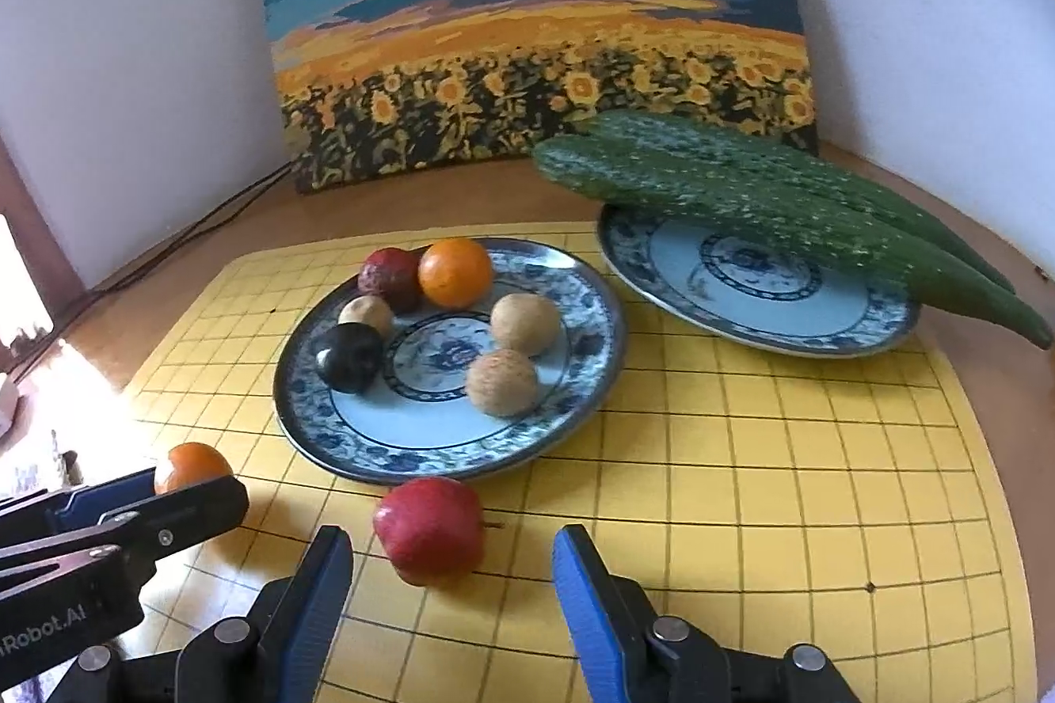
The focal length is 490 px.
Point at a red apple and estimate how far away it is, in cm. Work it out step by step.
Pixel: (428, 530)
Opposite edges: (375, 537), (484, 526)
Size in the image = √((484 - 375)² + (537 - 526)²) = 110 px
True size ≈ 2.8 cm
Depth = focal length × true size / size in the image = 490 × 2.8 / 110 = 12.5 cm
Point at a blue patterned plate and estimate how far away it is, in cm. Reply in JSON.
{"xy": [328, 426], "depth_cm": 17.6}
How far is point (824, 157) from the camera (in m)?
0.290
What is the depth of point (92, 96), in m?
0.305
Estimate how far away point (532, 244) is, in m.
0.214
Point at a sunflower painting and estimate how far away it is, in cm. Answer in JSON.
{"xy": [534, 38], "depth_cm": 29.1}
